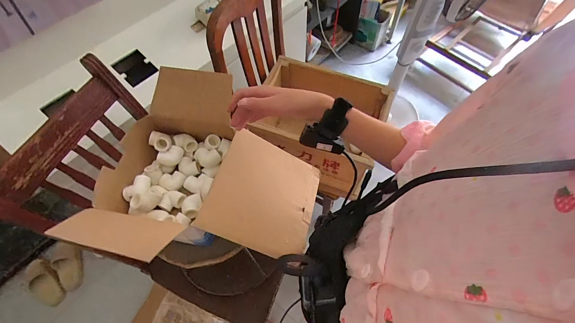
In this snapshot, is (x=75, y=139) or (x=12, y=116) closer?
(x=75, y=139)

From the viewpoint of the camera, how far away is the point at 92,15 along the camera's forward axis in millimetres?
775

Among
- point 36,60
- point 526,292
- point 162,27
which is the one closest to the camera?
point 526,292

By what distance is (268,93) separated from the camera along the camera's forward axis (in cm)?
39.1

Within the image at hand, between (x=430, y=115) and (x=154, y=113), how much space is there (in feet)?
4.795

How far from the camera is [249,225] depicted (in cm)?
52.5

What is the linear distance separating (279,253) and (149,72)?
74.9 cm

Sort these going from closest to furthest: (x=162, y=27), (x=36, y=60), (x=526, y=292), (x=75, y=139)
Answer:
(x=526, y=292) → (x=75, y=139) → (x=36, y=60) → (x=162, y=27)

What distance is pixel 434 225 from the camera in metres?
0.206

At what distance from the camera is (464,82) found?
161.4cm

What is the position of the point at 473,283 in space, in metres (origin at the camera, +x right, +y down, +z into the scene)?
(0.111, 0.073, 0.166)

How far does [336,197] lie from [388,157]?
57.6 cm

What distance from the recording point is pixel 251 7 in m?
0.767

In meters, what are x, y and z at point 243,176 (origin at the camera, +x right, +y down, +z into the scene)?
(-0.088, 0.030, 0.557)

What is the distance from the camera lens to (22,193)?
0.561 meters

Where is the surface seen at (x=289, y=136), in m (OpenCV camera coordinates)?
(0.006, -0.071, 0.777)

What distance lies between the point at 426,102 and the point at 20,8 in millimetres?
1709

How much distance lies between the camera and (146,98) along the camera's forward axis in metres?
0.769

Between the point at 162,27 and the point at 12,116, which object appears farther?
the point at 162,27

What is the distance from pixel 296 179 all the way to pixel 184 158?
27.3 cm

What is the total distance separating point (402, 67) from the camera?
4.081 ft

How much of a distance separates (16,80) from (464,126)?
994mm

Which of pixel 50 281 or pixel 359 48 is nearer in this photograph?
pixel 50 281
